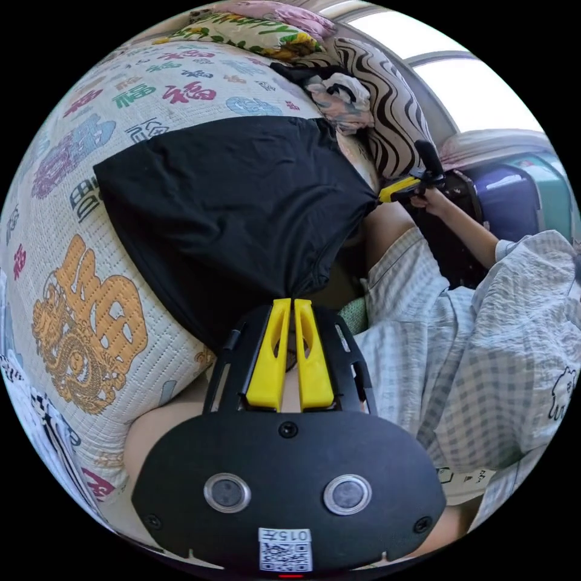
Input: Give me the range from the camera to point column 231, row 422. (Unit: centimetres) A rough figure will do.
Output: 5 cm
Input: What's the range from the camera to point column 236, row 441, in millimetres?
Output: 41 mm
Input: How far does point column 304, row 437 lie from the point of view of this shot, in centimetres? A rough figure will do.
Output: 4 cm
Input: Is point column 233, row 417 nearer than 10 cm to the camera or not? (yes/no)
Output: yes
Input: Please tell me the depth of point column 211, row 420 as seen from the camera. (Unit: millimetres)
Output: 46 mm
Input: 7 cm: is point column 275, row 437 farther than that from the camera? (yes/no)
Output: no
